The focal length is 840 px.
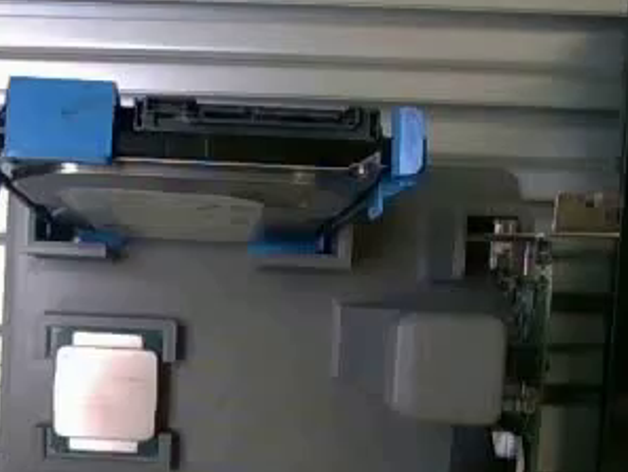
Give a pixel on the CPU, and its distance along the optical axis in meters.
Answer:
(106, 392), 0.328 meters

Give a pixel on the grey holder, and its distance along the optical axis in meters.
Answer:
(349, 456), 0.353 meters

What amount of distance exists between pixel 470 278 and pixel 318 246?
0.062 meters

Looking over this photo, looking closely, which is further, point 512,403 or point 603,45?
point 603,45

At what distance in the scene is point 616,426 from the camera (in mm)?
362

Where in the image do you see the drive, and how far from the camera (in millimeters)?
(191, 168), 208 millimeters

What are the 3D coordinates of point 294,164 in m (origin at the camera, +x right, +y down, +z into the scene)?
(-0.005, -0.017, 0.209)

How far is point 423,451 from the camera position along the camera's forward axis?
0.358 metres

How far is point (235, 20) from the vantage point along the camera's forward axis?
37.3 centimetres

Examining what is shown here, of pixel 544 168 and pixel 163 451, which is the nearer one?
pixel 163 451

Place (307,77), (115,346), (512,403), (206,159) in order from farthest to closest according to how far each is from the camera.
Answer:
(307,77) > (115,346) > (512,403) > (206,159)

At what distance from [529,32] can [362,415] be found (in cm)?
18.0

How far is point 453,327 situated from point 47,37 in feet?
0.761

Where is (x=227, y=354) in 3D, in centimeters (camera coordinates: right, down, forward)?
(-3.7, 5.0, 35.0)

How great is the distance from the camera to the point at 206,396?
13.66 inches

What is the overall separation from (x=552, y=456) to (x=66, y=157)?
0.880 feet

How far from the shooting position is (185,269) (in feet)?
1.148

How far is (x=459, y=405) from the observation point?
22.2cm

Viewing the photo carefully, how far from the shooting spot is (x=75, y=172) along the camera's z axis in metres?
0.205

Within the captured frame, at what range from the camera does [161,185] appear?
0.220 m
